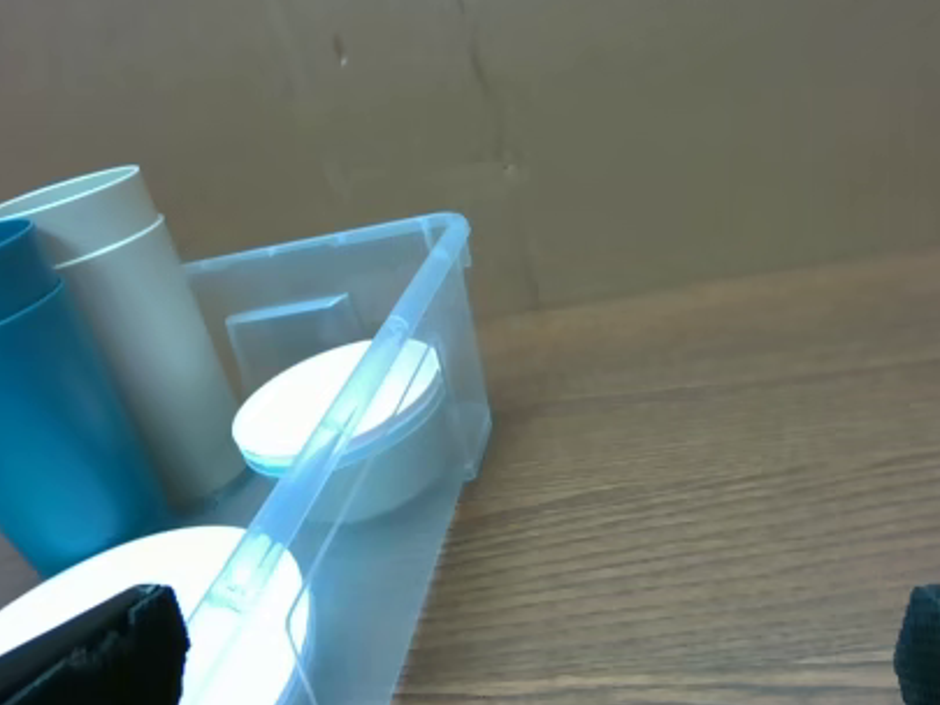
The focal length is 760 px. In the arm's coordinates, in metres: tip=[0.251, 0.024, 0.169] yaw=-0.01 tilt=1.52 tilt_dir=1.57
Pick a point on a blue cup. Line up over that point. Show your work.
Blue cup: pixel (5, 395)
Where the gripper would land: below the picture
Offset right in the picture ~ -0.266 m
Offset up in the picture ~ 0.233 m
Picture right, in the arm's axes = (cos(yaw), sin(yaw)) = (cos(-0.01), sin(-0.01)) = (1.000, -0.010)
Picture up, in the arm's axes = (-sin(yaw), cos(yaw)) = (0.010, 1.000)
Move = offset right * picture right + offset up * picture up = -0.266 * (1.000, -0.010) + 0.233 * (0.010, 1.000) = (-0.264, 0.236) m
Goal = tip + move = (0.251, 0.024) + (-0.264, 0.236) = (-0.013, 0.260) m
Distance to move = sqrt((-0.264)**2 + 0.236**2) = 0.354 m
Lined up to begin with (within 0.02 m)? 0.354 >= 0.02, so no
